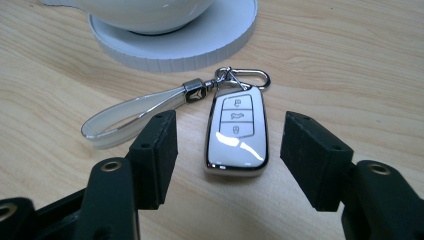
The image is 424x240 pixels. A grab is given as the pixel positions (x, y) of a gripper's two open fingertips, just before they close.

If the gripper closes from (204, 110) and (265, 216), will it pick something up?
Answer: No

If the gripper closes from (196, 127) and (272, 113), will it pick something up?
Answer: Yes

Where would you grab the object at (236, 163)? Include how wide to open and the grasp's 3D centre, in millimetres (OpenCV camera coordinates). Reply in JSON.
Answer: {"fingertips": [[194, 117], [280, 126]], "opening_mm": 62, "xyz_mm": [18, 1, 157]}

